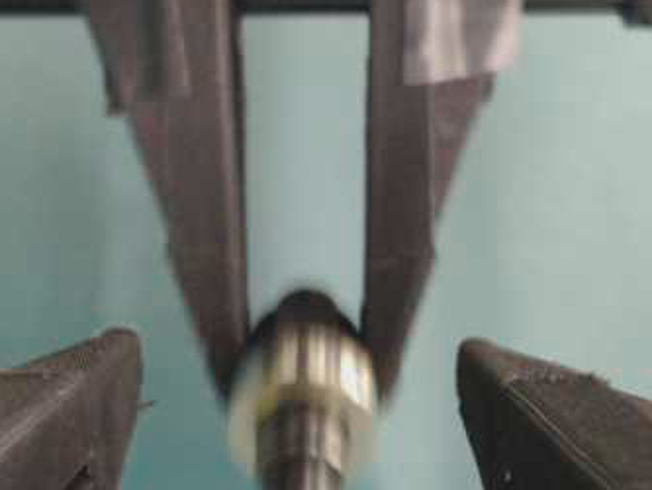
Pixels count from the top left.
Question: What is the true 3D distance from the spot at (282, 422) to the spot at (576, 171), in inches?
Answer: 8 inches.

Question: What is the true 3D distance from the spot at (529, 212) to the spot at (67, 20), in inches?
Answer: 6 inches.

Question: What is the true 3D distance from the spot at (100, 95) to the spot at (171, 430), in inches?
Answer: 4 inches.

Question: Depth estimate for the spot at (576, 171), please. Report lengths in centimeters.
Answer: 37 centimeters.

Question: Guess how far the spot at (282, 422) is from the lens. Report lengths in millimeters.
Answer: 190 millimeters.

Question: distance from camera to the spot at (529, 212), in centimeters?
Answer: 36 centimeters.

